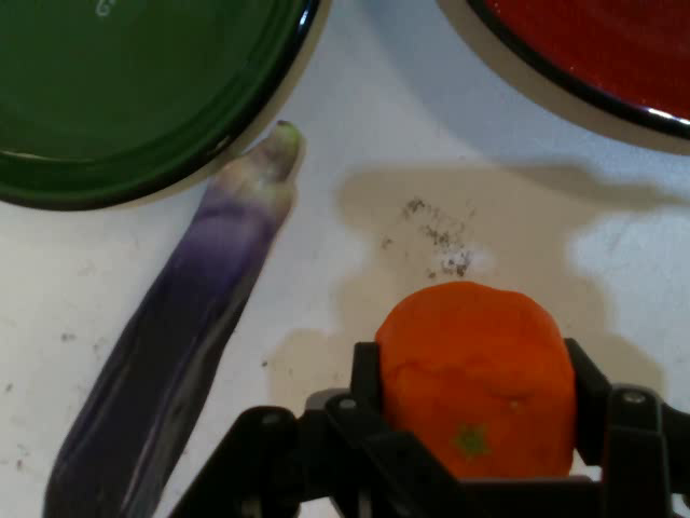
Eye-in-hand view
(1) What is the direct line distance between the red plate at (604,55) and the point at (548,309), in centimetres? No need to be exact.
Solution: 9 centimeters
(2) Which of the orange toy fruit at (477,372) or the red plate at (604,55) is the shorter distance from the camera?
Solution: the orange toy fruit
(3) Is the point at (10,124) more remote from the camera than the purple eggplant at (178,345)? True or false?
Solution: true
